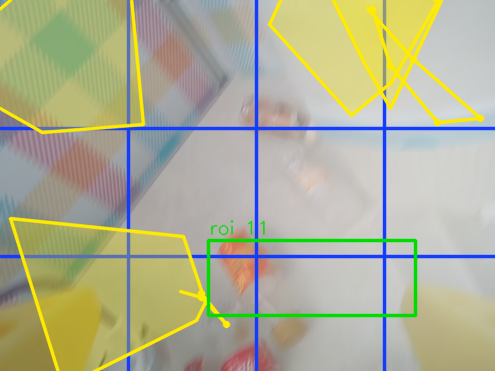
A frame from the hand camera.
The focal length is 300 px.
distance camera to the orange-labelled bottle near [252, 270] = 378 mm
